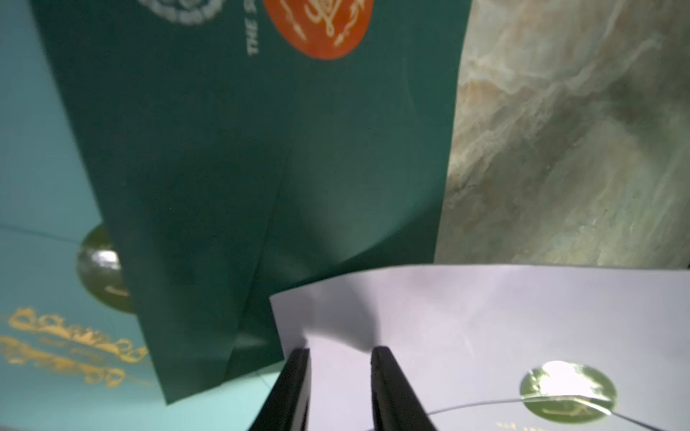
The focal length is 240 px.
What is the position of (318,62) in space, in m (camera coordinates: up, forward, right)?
(0.041, 0.068, -0.006)

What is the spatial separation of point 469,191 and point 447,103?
0.128ft

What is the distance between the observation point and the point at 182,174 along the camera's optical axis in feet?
0.207

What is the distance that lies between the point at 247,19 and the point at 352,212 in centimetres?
5.8

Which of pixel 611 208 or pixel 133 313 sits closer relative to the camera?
pixel 133 313

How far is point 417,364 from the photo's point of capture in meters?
0.114

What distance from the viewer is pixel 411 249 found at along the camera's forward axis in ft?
0.345

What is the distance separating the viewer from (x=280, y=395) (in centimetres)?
6.8

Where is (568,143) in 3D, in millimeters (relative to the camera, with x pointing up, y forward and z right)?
(38, 129, 122)

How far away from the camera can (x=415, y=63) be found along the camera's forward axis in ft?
0.261

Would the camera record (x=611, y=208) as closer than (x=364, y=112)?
No

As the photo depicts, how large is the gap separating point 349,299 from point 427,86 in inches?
3.06

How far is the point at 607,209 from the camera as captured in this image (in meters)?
0.173

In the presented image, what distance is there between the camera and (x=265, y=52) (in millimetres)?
62

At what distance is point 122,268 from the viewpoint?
0.211 feet

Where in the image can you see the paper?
[484, 328]

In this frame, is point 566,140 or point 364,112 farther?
point 566,140
